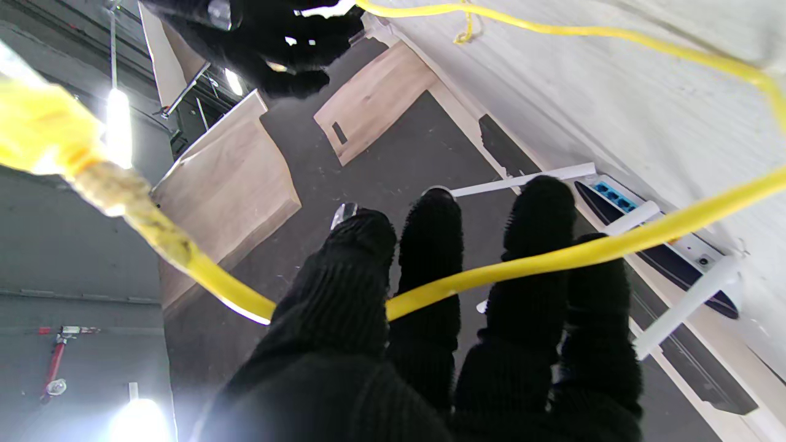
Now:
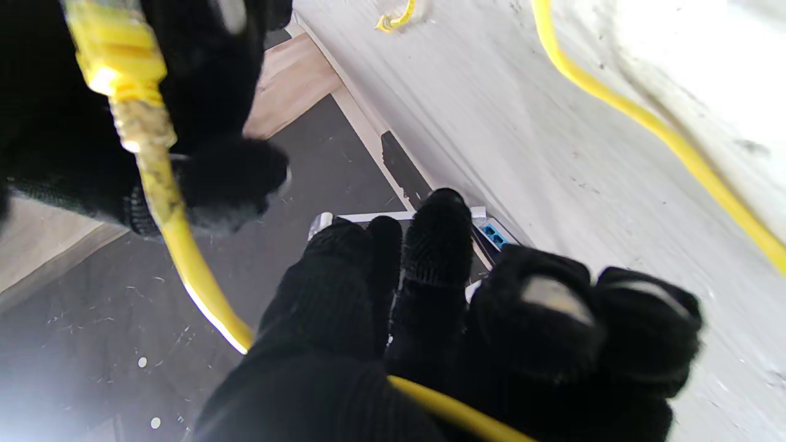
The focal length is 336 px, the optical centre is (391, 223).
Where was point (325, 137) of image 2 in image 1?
[424, 131]
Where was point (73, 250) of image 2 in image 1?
[235, 250]
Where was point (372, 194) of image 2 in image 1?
[474, 177]
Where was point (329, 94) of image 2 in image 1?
[426, 90]
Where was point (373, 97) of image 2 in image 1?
[467, 80]
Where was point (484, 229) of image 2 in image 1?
[596, 188]
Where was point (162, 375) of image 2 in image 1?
hidden
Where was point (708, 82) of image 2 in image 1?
out of view
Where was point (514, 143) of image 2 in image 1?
[614, 75]
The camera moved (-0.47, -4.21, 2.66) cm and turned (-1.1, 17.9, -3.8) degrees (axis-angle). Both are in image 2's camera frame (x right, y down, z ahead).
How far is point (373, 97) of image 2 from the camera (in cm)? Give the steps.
In image 1: (467, 80)
Lens distortion: small
Corrected for the turn = (467, 80) rotated by (1.1, -17.9, 3.8) degrees = (370, 78)
Disparity in y = 78 - 97 = -19 px
Pixels from centre = 78 - 223 = -145 px
Depth = (focal length * move down - pixels from centre * move ahead) / disparity = (336 * (-4.21) - (-145) * 2.66) / (-19) = (-1414.56 - (-385.7)) / (-19) = -1028.86 / (-19) = 54.2 cm
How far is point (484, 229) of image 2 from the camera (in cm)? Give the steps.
In image 1: (596, 188)
Lens distortion: small
Corrected for the turn = (596, 188) rotated by (1.1, -17.9, 3.8) degrees = (474, 195)
Disparity in y = 195 - 229 = -34 px
Pixels from centre = 195 - 223 = -28 px
Depth = (focal length * move down - pixels from centre * move ahead) / disparity = (336 * (-4.21) - (-28) * 2.66) / (-34) = (-1414.56 - (-74.48)) / (-34) = -1340.08 / (-34) = 39.4 cm
